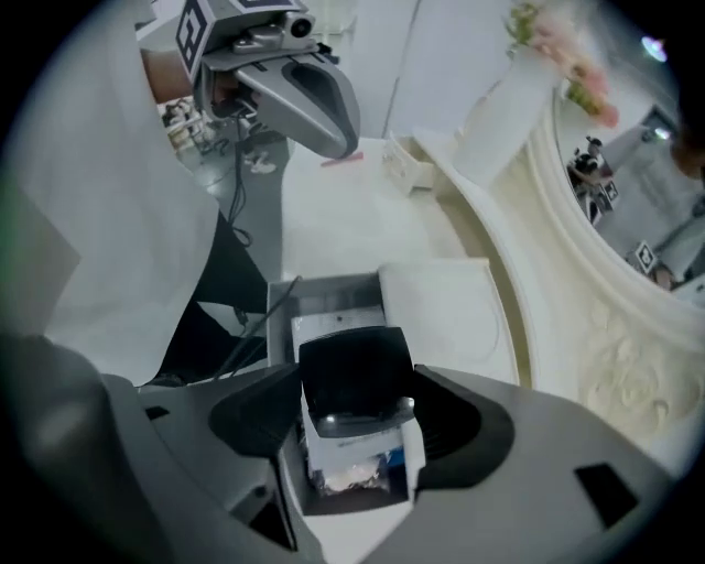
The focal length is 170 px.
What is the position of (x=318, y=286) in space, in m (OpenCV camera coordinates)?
(-0.038, 0.003, 0.165)

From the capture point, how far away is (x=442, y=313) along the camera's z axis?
0.473ft

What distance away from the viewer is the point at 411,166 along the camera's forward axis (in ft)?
0.861

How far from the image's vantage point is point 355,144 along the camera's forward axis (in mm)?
100

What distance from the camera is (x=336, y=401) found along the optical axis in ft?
0.263

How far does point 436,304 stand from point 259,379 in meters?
0.147

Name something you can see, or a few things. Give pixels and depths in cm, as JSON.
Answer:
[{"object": "makeup case", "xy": [353, 375], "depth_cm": 8.6}]

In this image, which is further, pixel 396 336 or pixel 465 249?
pixel 465 249

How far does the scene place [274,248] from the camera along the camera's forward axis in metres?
1.084

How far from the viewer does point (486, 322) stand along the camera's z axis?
14.5cm

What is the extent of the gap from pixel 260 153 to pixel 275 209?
3.468 ft

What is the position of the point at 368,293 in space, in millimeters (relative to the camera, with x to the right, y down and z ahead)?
(13, 11, 188)

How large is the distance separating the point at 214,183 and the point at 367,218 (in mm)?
2176

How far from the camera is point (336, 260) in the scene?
23.5 centimetres

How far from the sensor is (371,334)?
0.317ft

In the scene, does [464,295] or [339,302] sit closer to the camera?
[464,295]

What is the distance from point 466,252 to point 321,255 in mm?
258

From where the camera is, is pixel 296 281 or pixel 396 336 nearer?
pixel 396 336
